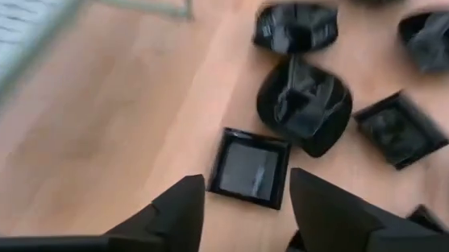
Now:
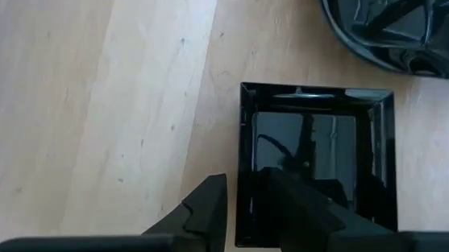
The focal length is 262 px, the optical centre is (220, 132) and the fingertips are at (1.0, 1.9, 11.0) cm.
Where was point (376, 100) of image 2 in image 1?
[284, 145]
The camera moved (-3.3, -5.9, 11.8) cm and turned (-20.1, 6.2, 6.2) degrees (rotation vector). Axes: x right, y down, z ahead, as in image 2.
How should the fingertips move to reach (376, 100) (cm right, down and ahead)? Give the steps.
Match in image 1: (284, 145)
Lens distortion: small
With the camera's turn undone = (284, 145) rotated by (20.1, -6.2, -6.2) degrees = (253, 46)
Shift in x = 253 − 376 = -123 px
Pixels from centre = 253 − 220 = 33 px
Depth = (focal length × move right − pixels from centre × move ahead) ÷ shift = (262 × (-3.3) − 33 × 11.8) ÷ (-123) = (-864.6 − 389.4) ÷ (-123) = -1254 ÷ (-123) = 10.2 cm
Right of the camera = (x − centre x) × depth ÷ focal length = (376 − 220) × 10.2 ÷ 262 = 6.1 cm
Down from the camera = (y − centre y) × depth ÷ focal length = (100 − 132) × 10.2 ÷ 262 = -1.2 cm
From the fingertips = (right, down, depth) − fingertips = (6.1, -1.2, 10.2) − (1.0, 1.9, 11.0) = (5.1, -3.1, -0.8) cm
Between the fingers? no
